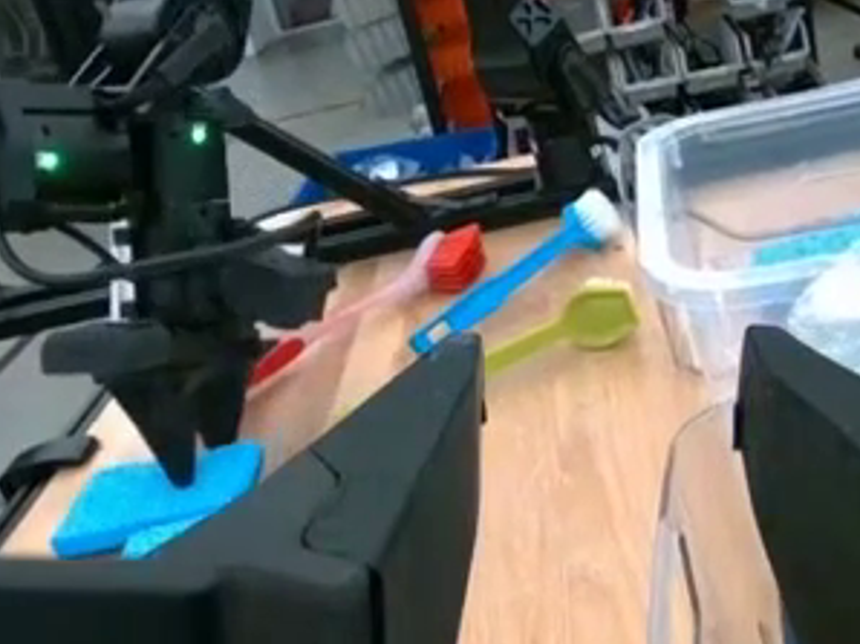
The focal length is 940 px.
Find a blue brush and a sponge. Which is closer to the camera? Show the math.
Blue brush: pixel (595, 226), depth ~ 69.3 cm
Sponge: pixel (125, 503), depth ~ 50.9 cm
Comparison: 50.9 < 69.3
Answer: sponge
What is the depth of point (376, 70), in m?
3.11
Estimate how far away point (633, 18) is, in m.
2.47
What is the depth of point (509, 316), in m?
0.64
